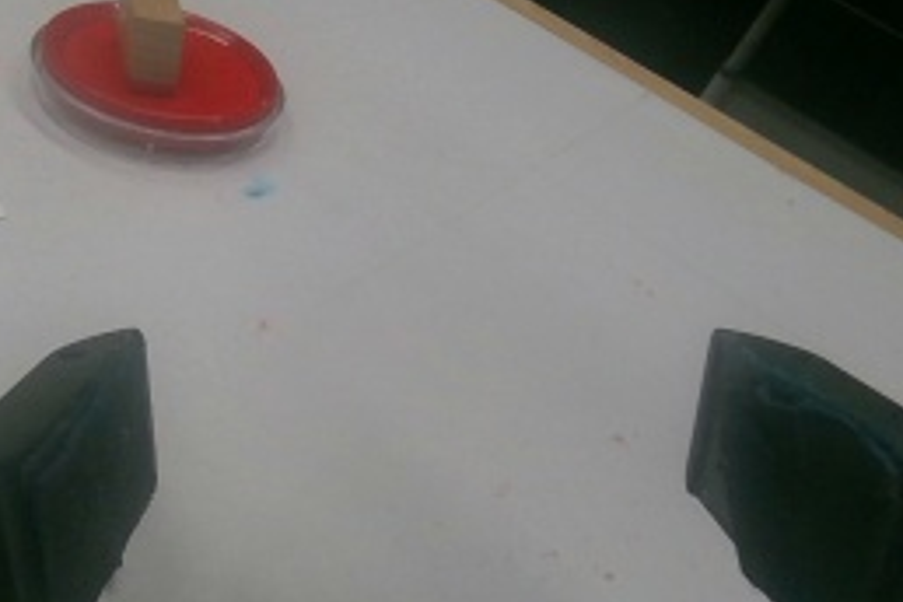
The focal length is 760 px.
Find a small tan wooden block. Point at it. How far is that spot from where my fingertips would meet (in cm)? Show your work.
Where the fingertips would meet: pixel (422, 397), depth ≈ 11.2 cm
Small tan wooden block: pixel (148, 26), depth ≈ 21.9 cm
Ahead = object depth − fingertip depth = 21.9 − 11.2 = 10.7 cm
Right of the fingertips ≈ -7.1 cm
Down from the fingertips ≈ -10.1 cm
Straight-line distance = √(ahead² + right² + down²) = √(10.7² + (-7.1)² + (-10.1)²) = 16.3 cm
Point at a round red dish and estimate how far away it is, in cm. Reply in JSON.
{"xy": [218, 96], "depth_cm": 24.3}
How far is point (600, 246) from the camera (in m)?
0.281
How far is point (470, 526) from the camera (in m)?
0.175
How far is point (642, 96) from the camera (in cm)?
40.4
